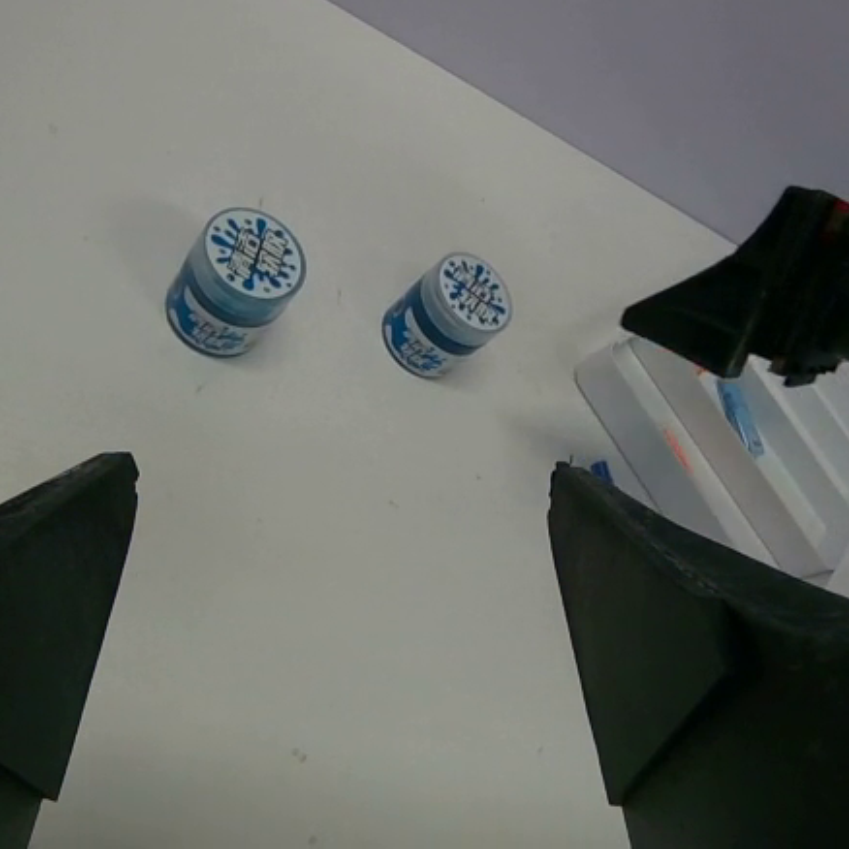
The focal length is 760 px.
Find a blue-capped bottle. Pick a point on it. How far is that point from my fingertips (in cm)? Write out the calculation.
Where the fingertips would meet: pixel (337, 475), depth ≈ 14.9 cm
Blue-capped bottle: pixel (245, 268), depth ≈ 42.3 cm
Ahead = object depth − fingertip depth = 42.3 − 14.9 = 27.4 cm
Right of the fingertips ≈ -6.2 cm
Down from the fingertips ≈ -8.4 cm
Straight-line distance = √(ahead² + right² + down²) = √(27.4² + (-6.2)² + (-8.4)²) = 29.3 cm
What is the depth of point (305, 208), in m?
0.561
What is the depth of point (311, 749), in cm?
40.1
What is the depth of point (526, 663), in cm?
49.1
